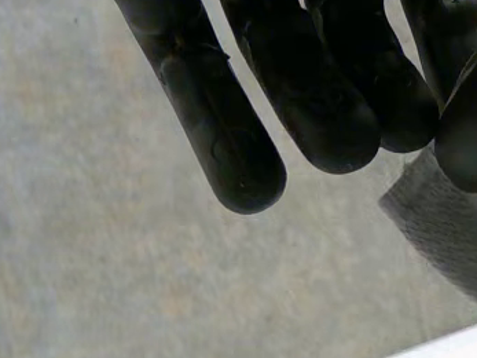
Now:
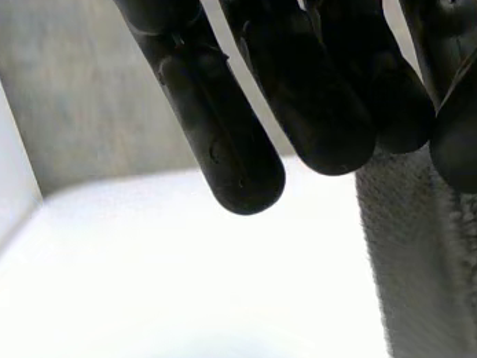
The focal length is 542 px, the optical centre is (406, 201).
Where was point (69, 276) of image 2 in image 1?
out of view
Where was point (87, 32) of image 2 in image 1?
[4, 337]
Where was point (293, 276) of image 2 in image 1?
out of view
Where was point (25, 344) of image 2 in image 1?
out of view
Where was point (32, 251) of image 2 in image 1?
out of view
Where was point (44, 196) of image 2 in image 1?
out of view
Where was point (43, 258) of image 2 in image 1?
out of view
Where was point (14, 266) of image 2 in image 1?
out of view
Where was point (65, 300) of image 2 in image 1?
out of view
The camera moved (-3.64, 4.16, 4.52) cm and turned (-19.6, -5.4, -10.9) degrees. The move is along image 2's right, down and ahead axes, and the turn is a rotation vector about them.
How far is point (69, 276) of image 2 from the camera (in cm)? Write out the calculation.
Match in image 1: out of view, so can't triangulate
Depth by eye ≈ 42.3 cm
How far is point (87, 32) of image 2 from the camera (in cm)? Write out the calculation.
Match in image 1: (4, 337)
Lens distortion: too large to triangulate
Depth by eye ≈ 56.2 cm
